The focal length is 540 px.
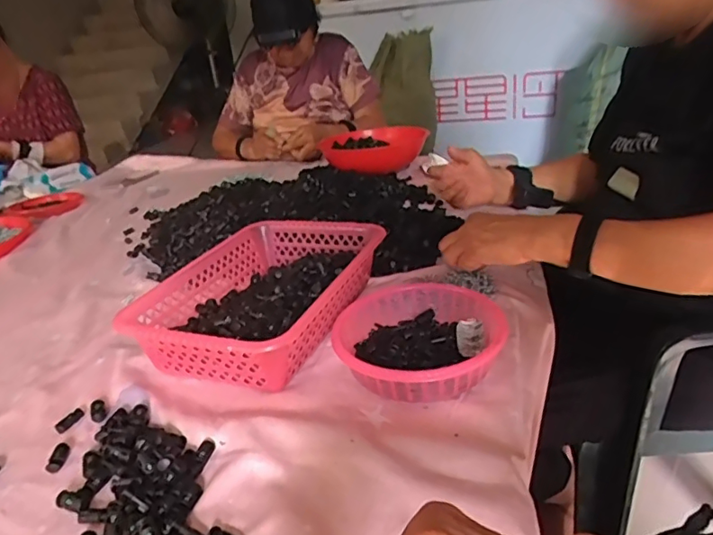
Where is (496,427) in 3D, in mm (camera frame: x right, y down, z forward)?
(119, 136, 461)

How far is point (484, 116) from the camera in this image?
83.47 inches

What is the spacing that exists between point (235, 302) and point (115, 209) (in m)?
0.591

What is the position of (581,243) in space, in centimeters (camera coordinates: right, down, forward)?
(24.8, -2.6, 59.8)

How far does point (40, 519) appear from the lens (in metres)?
0.426

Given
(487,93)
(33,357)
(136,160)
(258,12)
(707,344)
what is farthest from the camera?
(487,93)

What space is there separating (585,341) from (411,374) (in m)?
0.270

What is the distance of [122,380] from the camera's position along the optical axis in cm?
57.6

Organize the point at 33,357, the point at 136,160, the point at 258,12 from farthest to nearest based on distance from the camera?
the point at 136,160 → the point at 258,12 → the point at 33,357

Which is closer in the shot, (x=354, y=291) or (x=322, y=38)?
(x=354, y=291)

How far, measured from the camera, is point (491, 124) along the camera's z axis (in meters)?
2.144

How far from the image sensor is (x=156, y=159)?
143.8cm

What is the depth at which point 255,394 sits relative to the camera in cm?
53.6

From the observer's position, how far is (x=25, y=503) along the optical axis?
443 millimetres

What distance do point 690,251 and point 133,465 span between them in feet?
1.771

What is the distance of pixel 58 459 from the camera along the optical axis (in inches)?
18.84

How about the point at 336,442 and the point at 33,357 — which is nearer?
the point at 336,442

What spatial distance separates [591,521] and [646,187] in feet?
1.472

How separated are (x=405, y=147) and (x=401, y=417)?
2.572 feet

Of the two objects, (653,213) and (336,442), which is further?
(653,213)

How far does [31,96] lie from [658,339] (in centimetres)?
160.8

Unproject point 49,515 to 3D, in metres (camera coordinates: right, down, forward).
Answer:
(-0.243, 0.196, 0.427)

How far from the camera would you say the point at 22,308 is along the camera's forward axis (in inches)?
29.20
